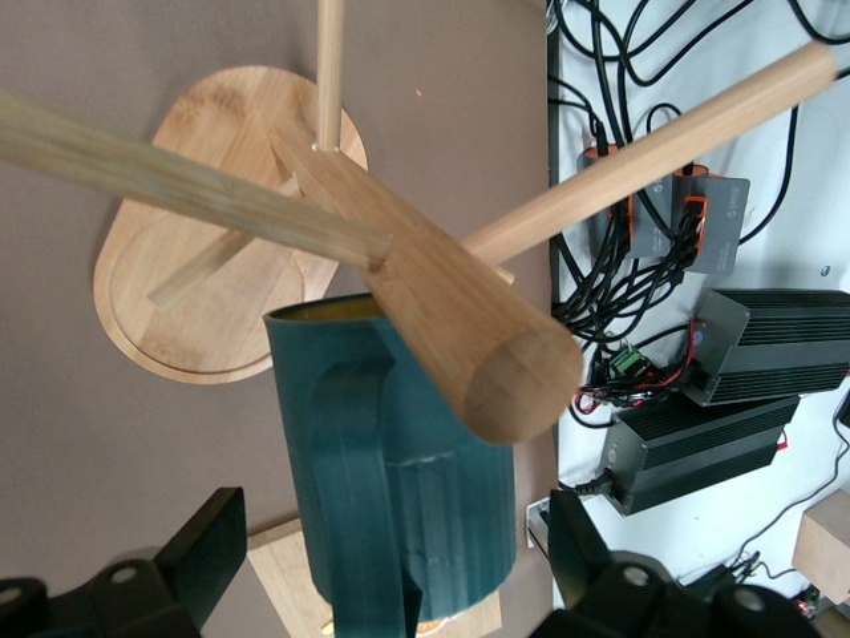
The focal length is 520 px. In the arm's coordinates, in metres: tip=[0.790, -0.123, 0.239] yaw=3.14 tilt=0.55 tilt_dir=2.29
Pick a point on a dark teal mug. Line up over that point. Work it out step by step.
Dark teal mug: at (405, 499)
Spot straight below the gripper: (396, 519)
Error right in the picture: about -0.002 m
Error up in the picture: about 0.025 m
Picture right, in the arm's axes = (cos(yaw), sin(yaw)) = (cos(3.14), sin(3.14)) = (-1.000, 0.002)
Picture up, in the arm's axes = (-sin(yaw), cos(yaw)) = (-0.002, -1.000)
Move = error right * picture right + error up * picture up = -0.002 * (-1.000, 0.002) + 0.025 * (-0.002, -1.000) = (0.002, -0.025) m
New position = tip + move = (0.790, -0.123) + (0.002, -0.025) = (0.792, -0.148) m
Length of the move = sqrt(0.002^2 + (-0.025)^2) = 0.025 m
Lined up already (within 0.02 m)? 0.025 >= 0.02, so no
